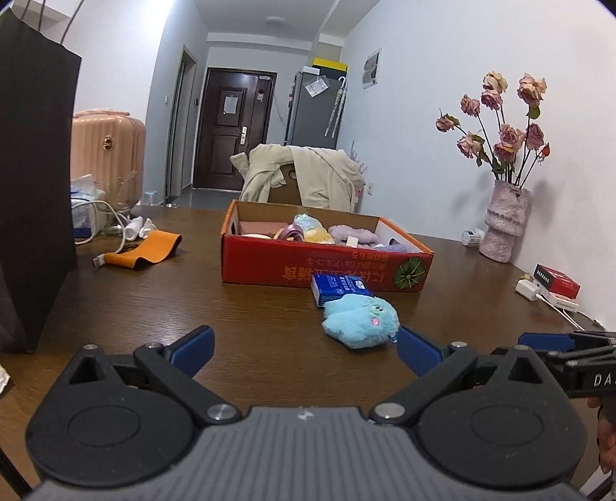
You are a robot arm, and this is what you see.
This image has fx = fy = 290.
Which one's nearer, the spot at pixel <133, 413> or the spot at pixel <141, 179>?
spot at pixel <133, 413>
Which one's nearer, the spot at pixel <455, 147> or the spot at pixel <278, 120>?
spot at pixel <455, 147>
Which one's nearer, the spot at pixel <380, 408> or the spot at pixel <322, 258>?
spot at pixel <380, 408>
Check whether the distance from the camera to the spot at pixel <322, 280> is below 59 centimeters. Yes or no?
Yes
